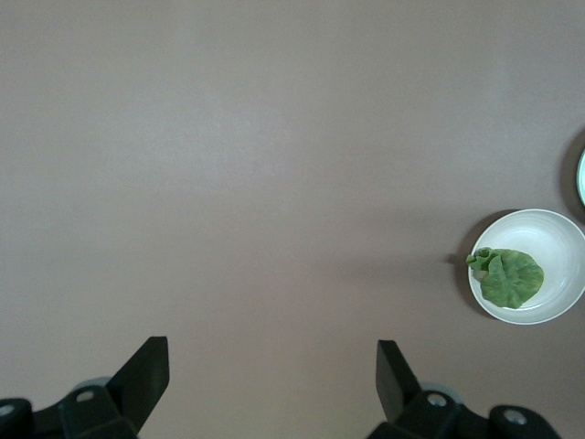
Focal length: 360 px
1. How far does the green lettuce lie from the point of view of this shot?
60.1 centimetres
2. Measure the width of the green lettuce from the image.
9.6 centimetres
